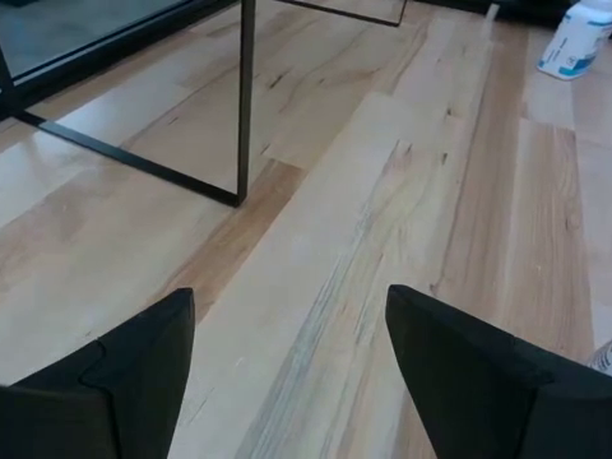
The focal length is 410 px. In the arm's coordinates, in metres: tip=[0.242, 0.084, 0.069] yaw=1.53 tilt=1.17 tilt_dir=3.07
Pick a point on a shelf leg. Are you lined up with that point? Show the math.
Shelf leg: at (245, 103)
Where the gripper would land if it went straight down: (262, 431)
Error right in the image ≈ -0.014 m
Error up in the image ≈ 0.140 m
Image right, in the arm's axes = (cos(yaw), sin(yaw)) = (cos(1.53), sin(1.53)) = (0.041, 0.999)
Image up, in the arm's axes = (-sin(yaw), cos(yaw)) = (-0.999, 0.041)
Move = error right * image right + error up * image up = -0.014 * (0.041, 0.999) + 0.140 * (-0.999, 0.041) = (-0.140, -0.008) m
Target = tip + move = (0.242, 0.084) + (-0.140, -0.008) = (0.102, 0.076) m
Length of the move = sqrt((-0.140)^2 + (-0.008)^2) = 0.140 m
Lined up (within 0.02 m)? 0.140 >= 0.02, so no
